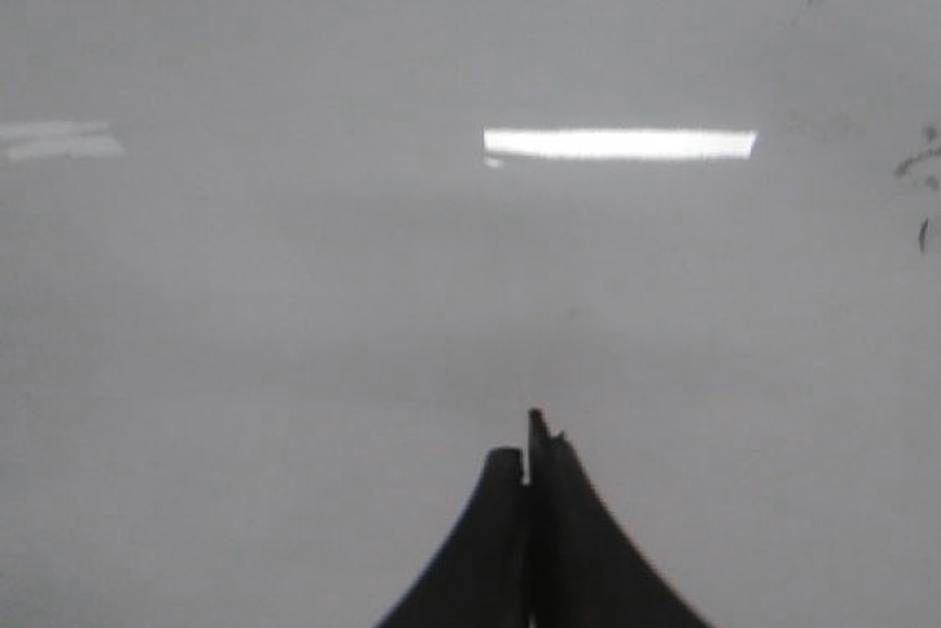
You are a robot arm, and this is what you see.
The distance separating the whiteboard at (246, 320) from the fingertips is 30 cm.
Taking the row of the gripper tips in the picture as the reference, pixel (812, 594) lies below it.
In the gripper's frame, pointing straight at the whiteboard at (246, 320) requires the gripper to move down.
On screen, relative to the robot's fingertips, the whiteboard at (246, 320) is higher.
